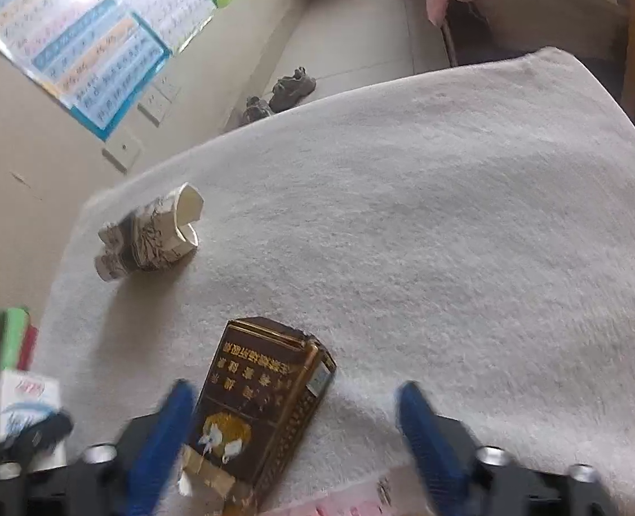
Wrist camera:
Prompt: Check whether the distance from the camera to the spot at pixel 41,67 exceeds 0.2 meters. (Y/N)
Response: Y

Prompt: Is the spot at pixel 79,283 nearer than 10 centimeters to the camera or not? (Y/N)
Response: N

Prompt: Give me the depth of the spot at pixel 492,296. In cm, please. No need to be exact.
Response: The depth of the spot at pixel 492,296 is 14 centimeters.

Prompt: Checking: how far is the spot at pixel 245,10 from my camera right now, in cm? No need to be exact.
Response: From where the picture was taken, the spot at pixel 245,10 is about 118 centimeters away.

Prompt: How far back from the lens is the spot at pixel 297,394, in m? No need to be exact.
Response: Along the camera's viewing axis, the spot at pixel 297,394 is 0.13 meters out.

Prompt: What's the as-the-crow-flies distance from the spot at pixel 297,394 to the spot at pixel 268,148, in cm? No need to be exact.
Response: Going straight from the spot at pixel 297,394 to the spot at pixel 268,148 covers 19 centimeters.

